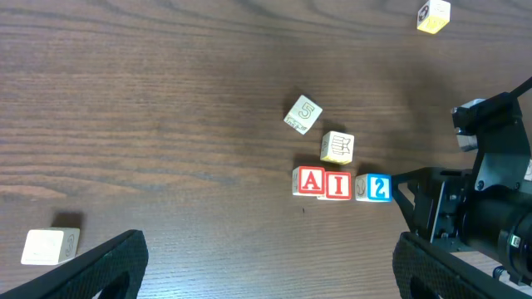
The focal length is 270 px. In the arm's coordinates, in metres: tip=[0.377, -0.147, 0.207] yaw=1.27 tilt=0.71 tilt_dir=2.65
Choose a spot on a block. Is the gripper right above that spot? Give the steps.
Block: pixel (51, 247)
Spot straight below the gripper: (235, 224)
Gap right in the image: about -0.168 m
Gap up in the image: about -0.021 m
Image right, in the arm's axes = (cos(yaw), sin(yaw)) = (cos(1.27), sin(1.27)) = (0.296, 0.955)
Image up, in the arm's axes = (-sin(yaw), cos(yaw)) = (-0.955, 0.296)
Move = gap right * image right + gap up * image up = -0.168 * (0.296, 0.955) + (-0.021) * (-0.955, 0.296) = (-0.030, -0.167) m
New position = tip + move = (0.377, -0.147) + (-0.030, -0.167) = (0.347, -0.314) m
Distance to move = sqrt((-0.030)^2 + (-0.167)^2) = 0.170 m
Lined up (within 0.02 m)? 0.170 >= 0.02, so no
